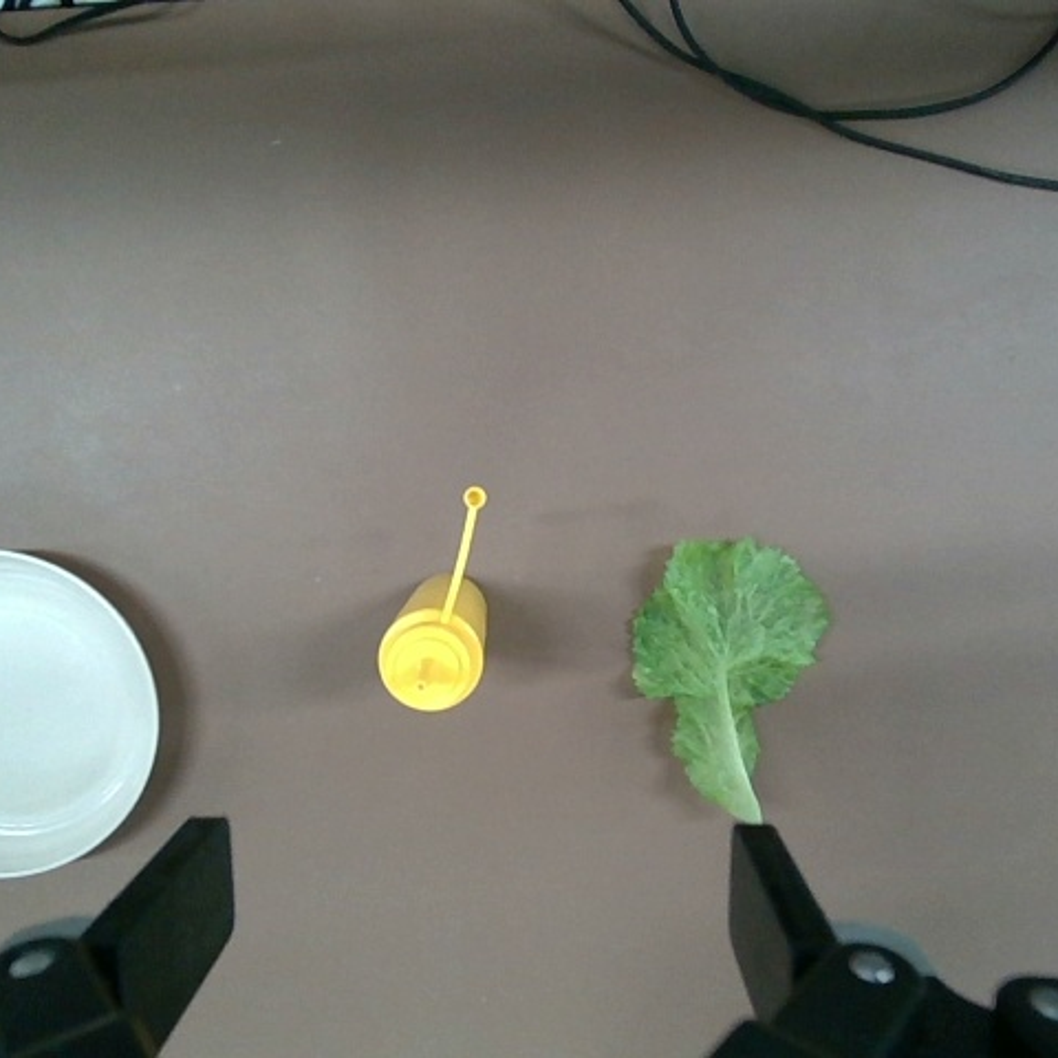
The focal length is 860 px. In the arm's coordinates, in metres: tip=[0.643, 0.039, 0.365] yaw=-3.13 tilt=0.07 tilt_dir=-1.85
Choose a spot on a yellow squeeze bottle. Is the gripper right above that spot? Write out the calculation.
Yellow squeeze bottle: at (435, 640)
Where the gripper would land: (511, 602)
Error right in the picture ≈ -0.032 m
Error up in the picture ≈ 0.002 m
Picture right, in the arm's axes = (cos(yaw), sin(yaw)) = (cos(-3.13), sin(-3.13)) = (-1.000, -0.012)
Picture up, in the arm's axes = (-sin(yaw), cos(yaw)) = (0.012, -1.000)
Move = error right · picture right + error up · picture up = -0.032 · (-1.000, -0.012) + 0.002 · (0.012, -1.000) = (0.032, -0.002) m
Goal = tip + move = (0.643, 0.039) + (0.032, -0.002) = (0.675, 0.037) m
Distance to move = √(0.032² + (-0.002)²) = 0.032 m
Lined up (within 0.02 m)? 0.032 ≥ 0.02, so no
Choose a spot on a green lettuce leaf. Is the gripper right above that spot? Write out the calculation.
Green lettuce leaf: at (732, 622)
Where the gripper would land: (511, 602)
Error right in the picture ≈ 0.134 m
Error up in the picture ≈ -0.013 m
Picture right, in the arm's axes = (cos(yaw), sin(yaw)) = (cos(-3.13), sin(-3.13)) = (-1.000, -0.012)
Picture up, in the arm's axes = (-sin(yaw), cos(yaw)) = (0.012, -1.000)
Move = error right · picture right + error up · picture up = 0.134 · (-1.000, -0.012) + (-0.013) · (0.012, -1.000) = (-0.134, 0.011) m
Goal = tip + move = (0.643, 0.039) + (-0.134, 0.011) = (0.509, 0.050) m
Distance to move = √((-0.134)² + 0.011²) = 0.134 m
Lined up (within 0.02 m)? 0.134 ≥ 0.02, so no
